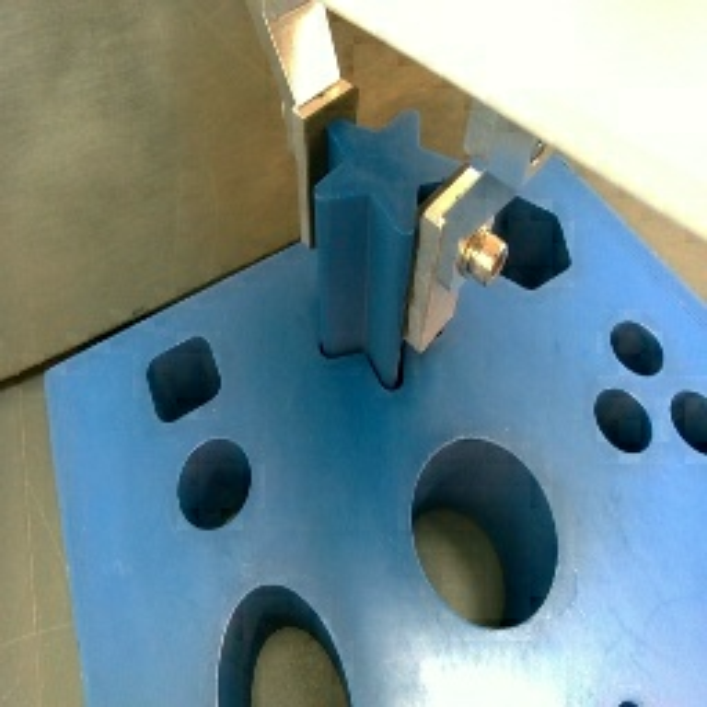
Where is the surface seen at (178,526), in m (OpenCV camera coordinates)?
(-0.050, 0.038, 0.129)

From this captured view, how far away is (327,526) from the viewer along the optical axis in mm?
129

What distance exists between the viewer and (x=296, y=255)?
17.7 centimetres

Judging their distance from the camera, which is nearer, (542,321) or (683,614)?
(683,614)

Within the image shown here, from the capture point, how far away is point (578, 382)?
0.500ft

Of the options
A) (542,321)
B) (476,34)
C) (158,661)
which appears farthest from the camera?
(542,321)

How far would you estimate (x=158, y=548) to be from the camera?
0.126m

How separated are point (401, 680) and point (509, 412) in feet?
0.241

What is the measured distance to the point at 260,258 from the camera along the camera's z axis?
250 mm

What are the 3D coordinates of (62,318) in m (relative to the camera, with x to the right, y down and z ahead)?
(-0.141, -0.014, 0.213)

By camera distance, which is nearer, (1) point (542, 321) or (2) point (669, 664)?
(2) point (669, 664)

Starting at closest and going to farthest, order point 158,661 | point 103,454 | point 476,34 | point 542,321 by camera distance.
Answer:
point 476,34 < point 158,661 < point 103,454 < point 542,321

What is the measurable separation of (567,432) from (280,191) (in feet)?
0.573

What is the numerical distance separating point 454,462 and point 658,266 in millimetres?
111

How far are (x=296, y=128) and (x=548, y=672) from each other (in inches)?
5.27

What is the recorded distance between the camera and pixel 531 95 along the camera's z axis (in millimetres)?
72

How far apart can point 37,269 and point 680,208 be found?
0.801ft

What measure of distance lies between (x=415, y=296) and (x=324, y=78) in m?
0.058

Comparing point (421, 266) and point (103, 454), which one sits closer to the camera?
point (421, 266)

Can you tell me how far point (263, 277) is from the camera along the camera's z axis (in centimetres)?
17.2

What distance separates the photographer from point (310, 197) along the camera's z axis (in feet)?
0.448

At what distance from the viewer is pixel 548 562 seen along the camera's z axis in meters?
0.132

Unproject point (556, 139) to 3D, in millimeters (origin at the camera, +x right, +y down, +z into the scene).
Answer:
(36, -27, 72)
